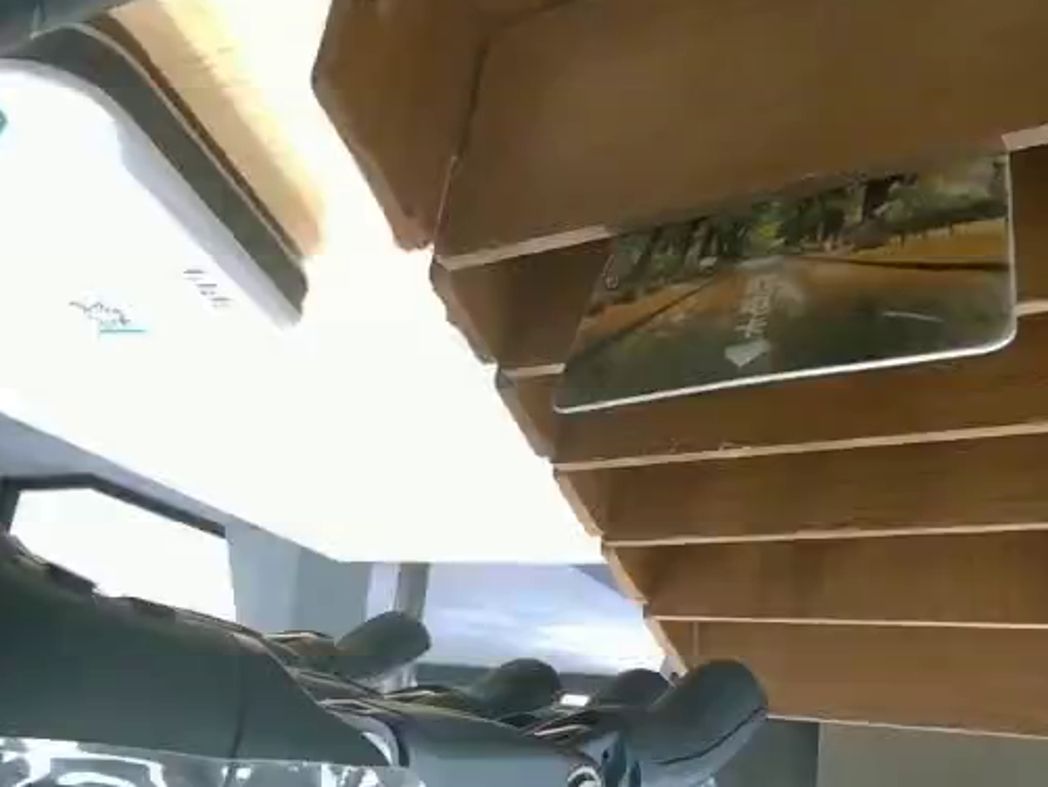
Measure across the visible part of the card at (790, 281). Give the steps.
Real span ≈ 5.2 cm
Edge pixels: (585, 311), (1014, 250)
Apparent span = √((1014 − 585)² + (311 − 250)²) = 433 px
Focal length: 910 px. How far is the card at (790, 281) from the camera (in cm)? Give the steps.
Depth = focal length × real span / apparent span = 910 × 5.2 / 433 = 10.9 cm
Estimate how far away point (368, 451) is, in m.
0.49
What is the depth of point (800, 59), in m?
0.12
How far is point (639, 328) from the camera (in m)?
0.11
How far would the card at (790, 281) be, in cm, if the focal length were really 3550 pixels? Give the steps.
Depth = focal length × real span / apparent span = 3550 × 5.2 / 433 = 42.6 cm
